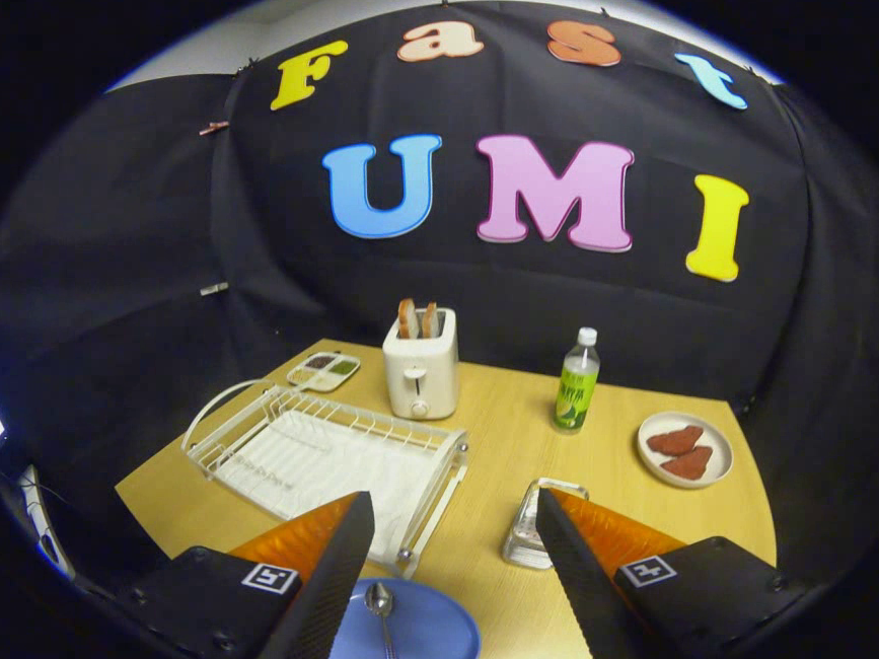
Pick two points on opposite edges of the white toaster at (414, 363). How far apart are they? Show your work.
Physical span ≈ 12.3 cm
Edges: (384, 365), (457, 362)
Span in the image = √((457 − 384)² + (365 − 362)²) = 73 px
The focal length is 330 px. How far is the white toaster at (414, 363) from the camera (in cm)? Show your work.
Distance from the camera = focal length × physical span / span in the image = 330 × 12.3 / 73 = 55.6 cm
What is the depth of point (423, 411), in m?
0.58
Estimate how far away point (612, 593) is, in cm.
6.2
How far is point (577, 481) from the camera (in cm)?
45.2
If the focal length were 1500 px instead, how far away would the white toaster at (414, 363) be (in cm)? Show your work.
Distance from the camera = focal length × physical span / span in the image = 1500 × 12.3 / 73 = 252.7 cm
